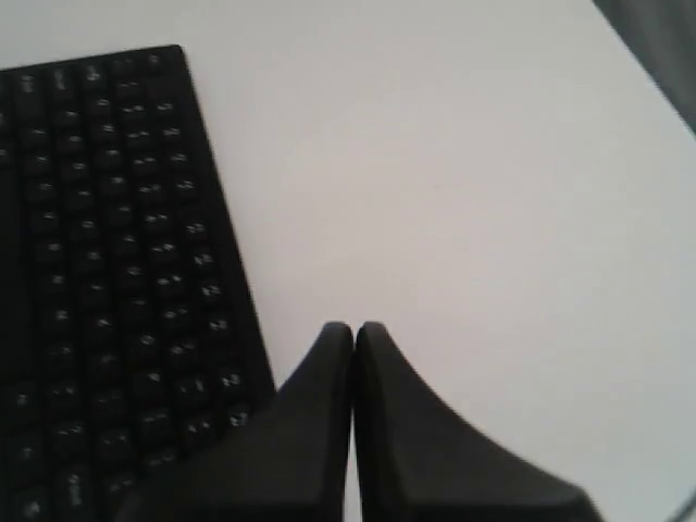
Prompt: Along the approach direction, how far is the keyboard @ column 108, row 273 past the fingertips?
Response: 16 cm

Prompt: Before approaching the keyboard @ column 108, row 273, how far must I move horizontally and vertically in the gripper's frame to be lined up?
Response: left 13 cm; down 4 cm

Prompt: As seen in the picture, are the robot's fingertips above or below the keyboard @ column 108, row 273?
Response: below

